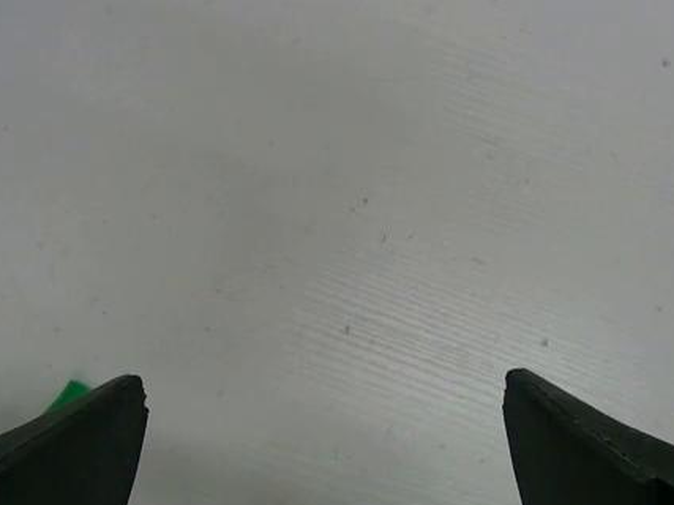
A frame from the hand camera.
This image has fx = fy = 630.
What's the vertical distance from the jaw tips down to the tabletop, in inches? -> The drop is 4.7 inches.
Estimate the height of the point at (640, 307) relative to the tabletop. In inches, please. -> Its height is 0.0 inches.
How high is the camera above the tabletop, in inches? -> It's 10.6 inches up.
